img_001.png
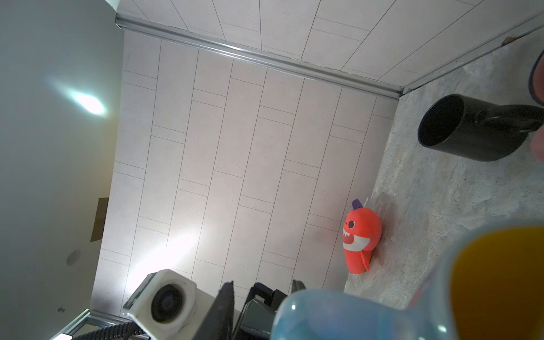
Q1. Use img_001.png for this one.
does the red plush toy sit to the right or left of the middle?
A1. right

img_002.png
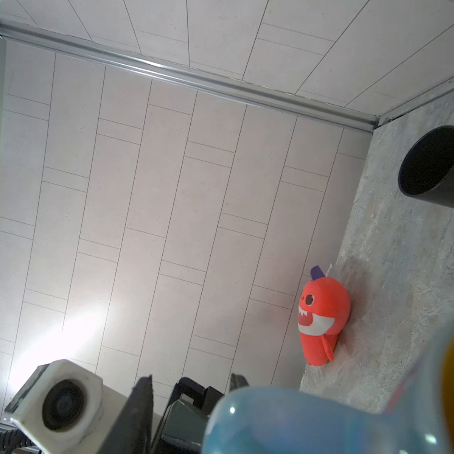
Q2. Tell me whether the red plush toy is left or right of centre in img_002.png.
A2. right

